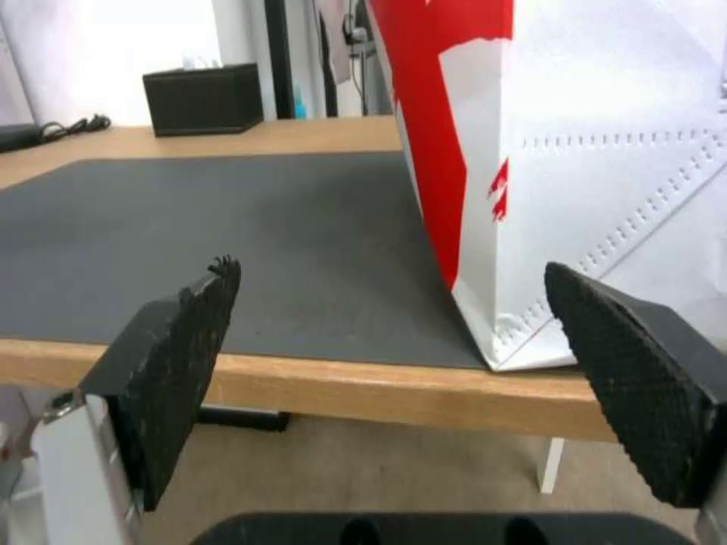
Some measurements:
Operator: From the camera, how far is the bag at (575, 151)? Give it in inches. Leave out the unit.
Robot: 8.3
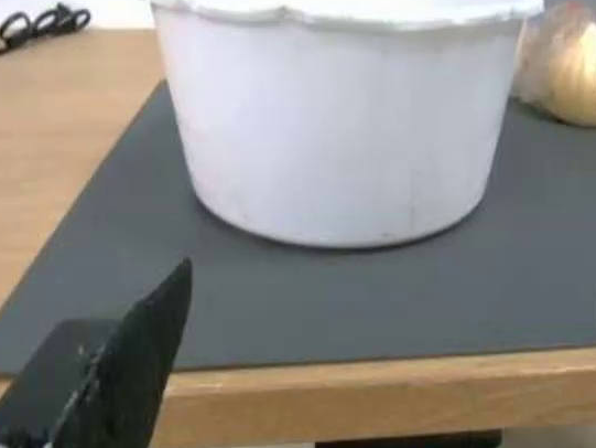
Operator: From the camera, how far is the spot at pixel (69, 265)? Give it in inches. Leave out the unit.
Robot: 11.8
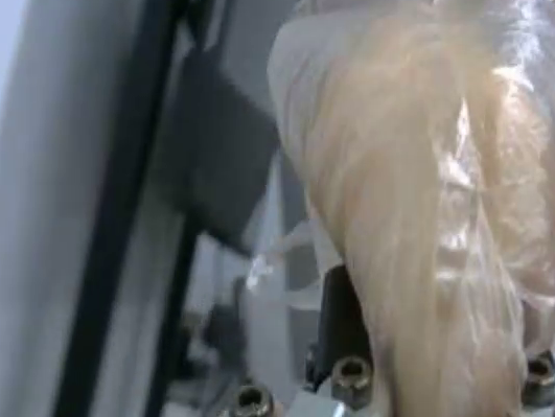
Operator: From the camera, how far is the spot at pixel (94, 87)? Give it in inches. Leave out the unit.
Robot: 32.4
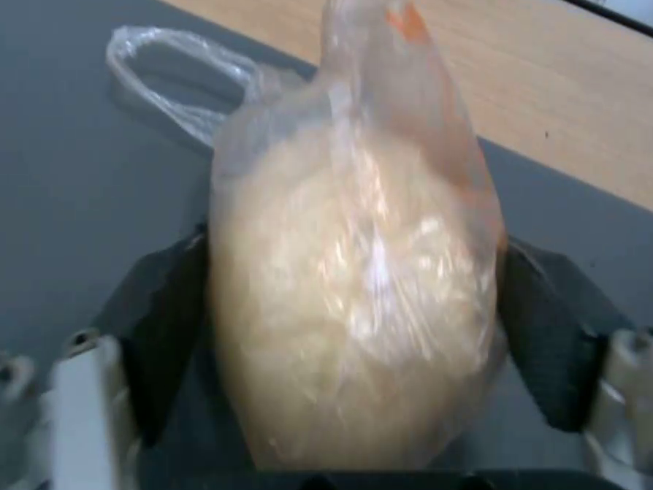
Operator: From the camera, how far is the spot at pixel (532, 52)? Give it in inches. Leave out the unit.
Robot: 10.8
